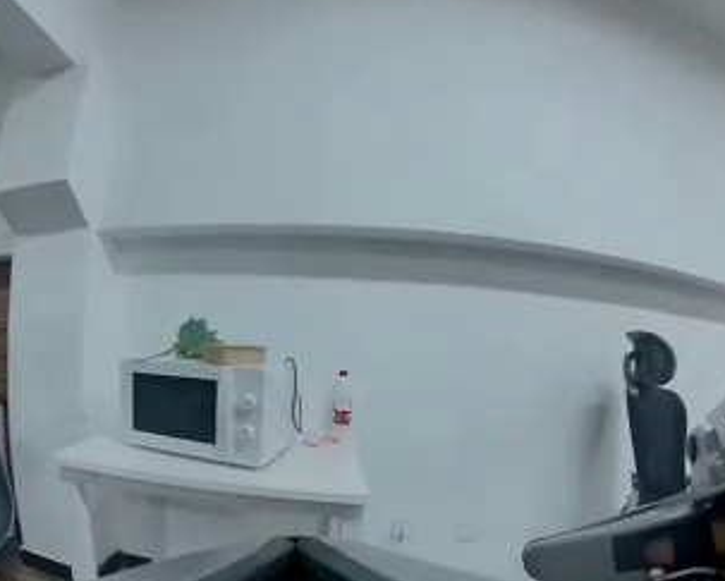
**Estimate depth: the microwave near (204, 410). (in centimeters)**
Approximately 77.5 cm.

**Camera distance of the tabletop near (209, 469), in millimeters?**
Approximately 730 mm.

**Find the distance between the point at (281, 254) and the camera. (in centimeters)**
Approximately 134.8 cm.

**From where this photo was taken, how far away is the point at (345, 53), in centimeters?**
Approximately 134.6 cm.

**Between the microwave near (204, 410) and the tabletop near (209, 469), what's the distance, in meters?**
Approximately 0.148 m.

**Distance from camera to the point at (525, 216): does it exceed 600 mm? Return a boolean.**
True

